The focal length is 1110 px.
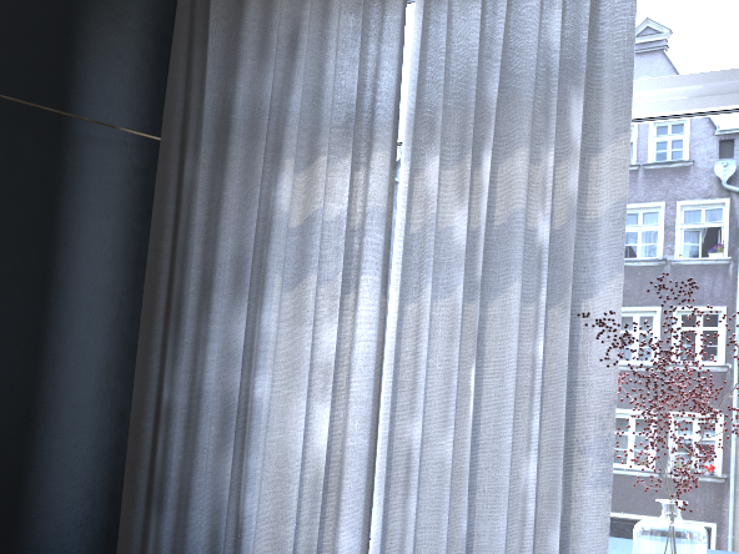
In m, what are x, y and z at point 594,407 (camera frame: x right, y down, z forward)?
(0.53, 0.31, 2.57)

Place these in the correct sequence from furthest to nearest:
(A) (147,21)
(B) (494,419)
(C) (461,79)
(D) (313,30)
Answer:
(A) (147,21) → (D) (313,30) → (C) (461,79) → (B) (494,419)

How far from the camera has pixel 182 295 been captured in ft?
11.5

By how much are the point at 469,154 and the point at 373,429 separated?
77 cm

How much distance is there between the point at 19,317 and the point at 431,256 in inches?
51.8

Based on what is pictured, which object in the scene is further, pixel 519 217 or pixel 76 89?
pixel 76 89

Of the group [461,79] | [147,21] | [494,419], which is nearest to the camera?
[494,419]

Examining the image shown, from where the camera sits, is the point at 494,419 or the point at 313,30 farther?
the point at 313,30

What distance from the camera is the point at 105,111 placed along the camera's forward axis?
368 cm

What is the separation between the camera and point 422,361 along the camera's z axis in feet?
9.50

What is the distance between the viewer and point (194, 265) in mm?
3431

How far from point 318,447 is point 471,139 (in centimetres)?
95

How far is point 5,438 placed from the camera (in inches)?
132

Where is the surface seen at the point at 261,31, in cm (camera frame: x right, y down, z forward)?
(-33, -75, 343)

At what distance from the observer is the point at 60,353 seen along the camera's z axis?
3.52m

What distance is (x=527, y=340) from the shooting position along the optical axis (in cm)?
266

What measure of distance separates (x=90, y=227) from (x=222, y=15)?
0.80m

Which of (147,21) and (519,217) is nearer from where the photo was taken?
(519,217)

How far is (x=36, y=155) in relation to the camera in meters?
3.46

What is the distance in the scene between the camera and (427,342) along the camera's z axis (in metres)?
2.90

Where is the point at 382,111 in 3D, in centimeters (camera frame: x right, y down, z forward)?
(4, -47, 314)

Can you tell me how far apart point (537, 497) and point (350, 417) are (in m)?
0.66

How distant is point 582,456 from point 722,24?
126 cm
